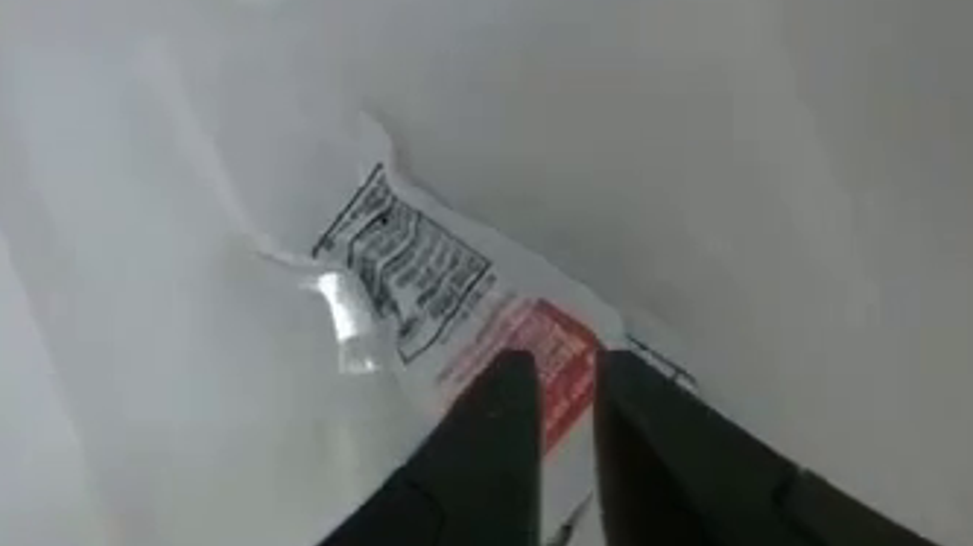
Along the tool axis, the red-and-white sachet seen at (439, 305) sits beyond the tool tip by 0.036m.
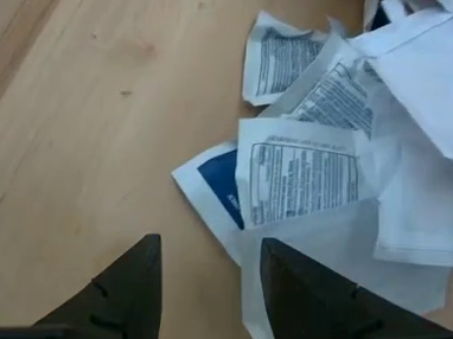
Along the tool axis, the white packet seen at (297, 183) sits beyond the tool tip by 0.022m.
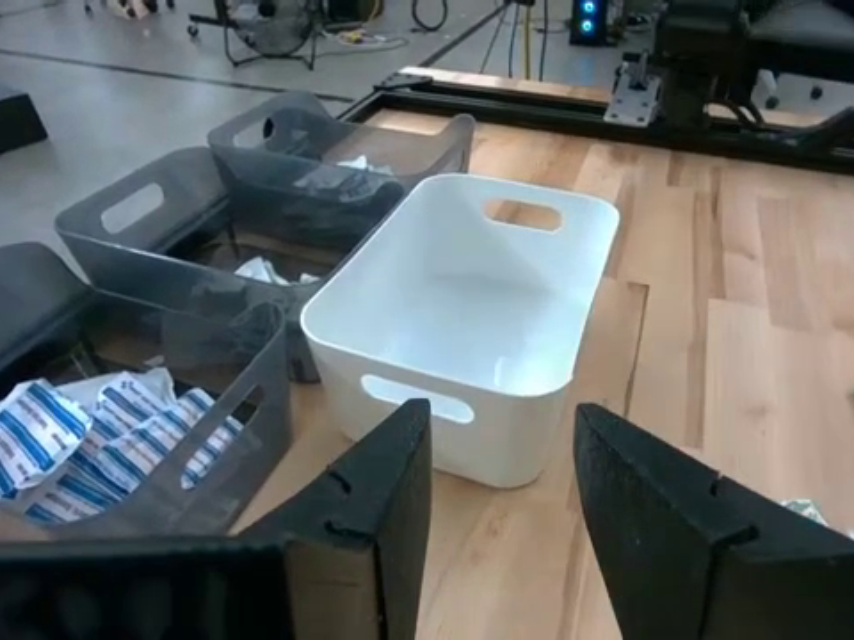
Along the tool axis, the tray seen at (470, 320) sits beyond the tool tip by 0.290m.
